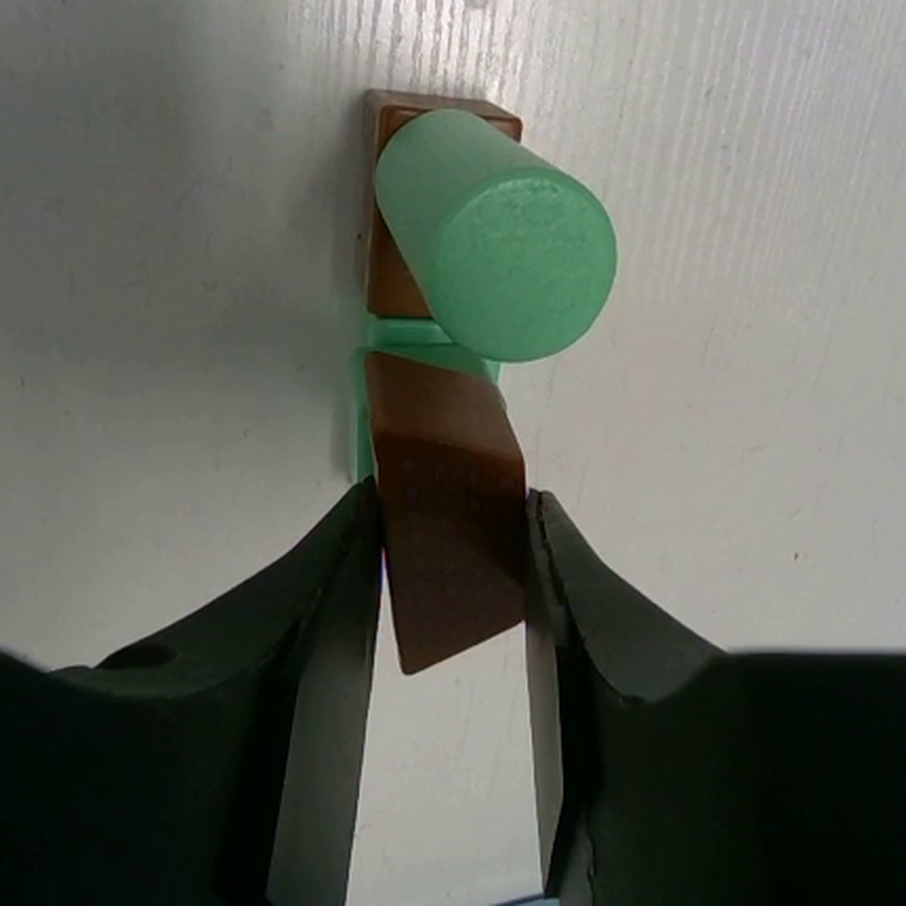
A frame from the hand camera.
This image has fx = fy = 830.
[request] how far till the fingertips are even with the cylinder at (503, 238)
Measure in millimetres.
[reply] 11 millimetres
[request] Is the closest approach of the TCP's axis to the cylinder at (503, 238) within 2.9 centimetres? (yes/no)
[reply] no
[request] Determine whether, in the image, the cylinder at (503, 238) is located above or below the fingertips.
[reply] above
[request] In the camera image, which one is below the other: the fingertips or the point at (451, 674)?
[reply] the point at (451, 674)
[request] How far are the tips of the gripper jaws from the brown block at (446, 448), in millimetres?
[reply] 21 millimetres
